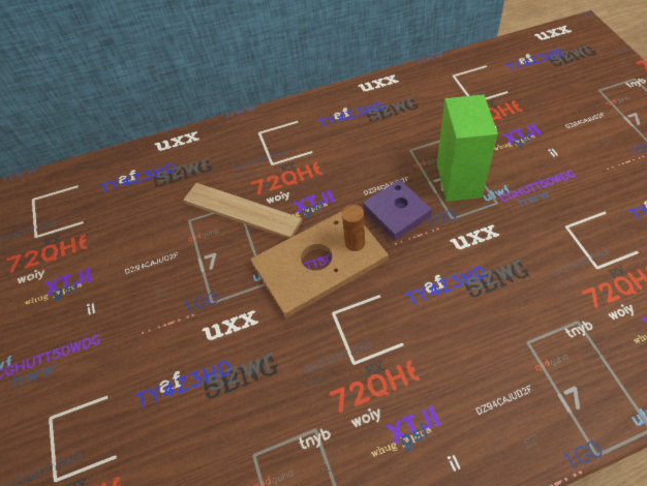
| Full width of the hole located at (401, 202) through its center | 1.7cm |
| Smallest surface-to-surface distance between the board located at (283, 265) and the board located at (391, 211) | 1.5cm |
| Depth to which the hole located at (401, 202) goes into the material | 1.2cm |
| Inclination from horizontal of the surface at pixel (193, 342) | 0° |
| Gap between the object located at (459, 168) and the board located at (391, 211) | 3.0cm |
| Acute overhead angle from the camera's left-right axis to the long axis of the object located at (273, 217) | 25° |
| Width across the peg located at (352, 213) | 2.4cm |
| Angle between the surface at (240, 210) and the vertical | 90° |
